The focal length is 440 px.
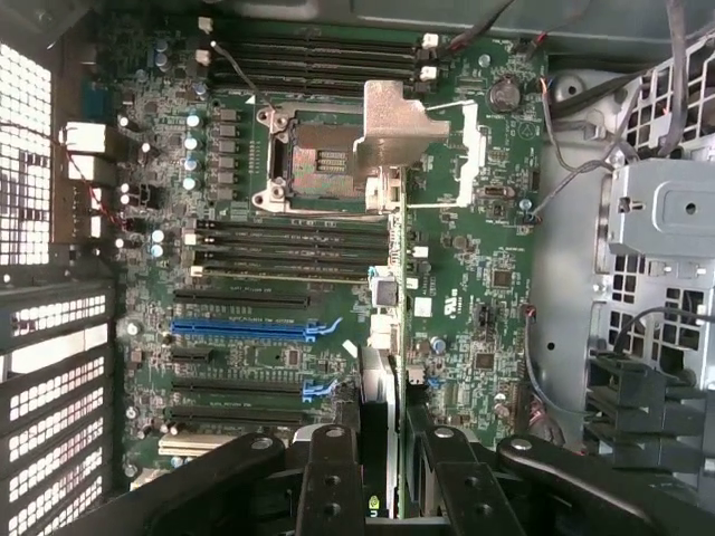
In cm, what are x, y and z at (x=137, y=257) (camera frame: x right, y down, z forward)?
(-14.9, -1.1, 29.8)

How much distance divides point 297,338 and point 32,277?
0.158 metres

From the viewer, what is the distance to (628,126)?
1.009 feet

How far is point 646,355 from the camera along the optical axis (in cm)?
27.8

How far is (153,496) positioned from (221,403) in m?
0.236

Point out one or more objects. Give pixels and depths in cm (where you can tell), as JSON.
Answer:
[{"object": "drive cage", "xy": [659, 222], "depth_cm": 22.4}, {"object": "gpu", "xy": [381, 385]}, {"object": "CPU socket", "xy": [324, 156], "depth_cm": 29.4}]

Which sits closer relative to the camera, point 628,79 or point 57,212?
point 57,212

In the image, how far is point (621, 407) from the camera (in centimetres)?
23.6

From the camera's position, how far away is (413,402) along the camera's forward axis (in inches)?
5.50

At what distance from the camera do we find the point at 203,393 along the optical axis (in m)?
0.303

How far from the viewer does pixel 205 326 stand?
295 millimetres

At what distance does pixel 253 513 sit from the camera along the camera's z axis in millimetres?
95

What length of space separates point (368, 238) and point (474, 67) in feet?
0.447

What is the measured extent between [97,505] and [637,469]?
1.090 ft

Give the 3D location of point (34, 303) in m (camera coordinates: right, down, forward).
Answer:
(-0.164, 0.015, 0.221)

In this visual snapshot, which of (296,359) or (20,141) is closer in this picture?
(20,141)

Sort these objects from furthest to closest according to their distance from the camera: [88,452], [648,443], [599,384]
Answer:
1. [88,452]
2. [599,384]
3. [648,443]

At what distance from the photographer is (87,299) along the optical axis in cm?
26.7
